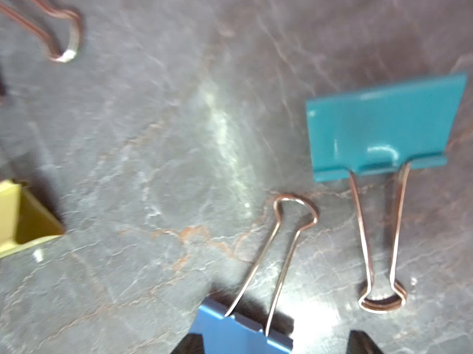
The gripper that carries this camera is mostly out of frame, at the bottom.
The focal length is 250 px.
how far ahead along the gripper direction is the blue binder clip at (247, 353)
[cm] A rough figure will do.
Approximately 2 centimeters.
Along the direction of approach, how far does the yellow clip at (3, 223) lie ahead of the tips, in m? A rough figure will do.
About 0.04 meters along the axis.
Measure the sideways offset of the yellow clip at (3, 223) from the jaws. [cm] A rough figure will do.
13 centimeters left.
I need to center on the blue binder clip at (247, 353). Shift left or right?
Left, I think.
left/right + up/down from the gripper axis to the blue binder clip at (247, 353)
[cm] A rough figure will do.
It's 1 centimeter left and 3 centimeters down.
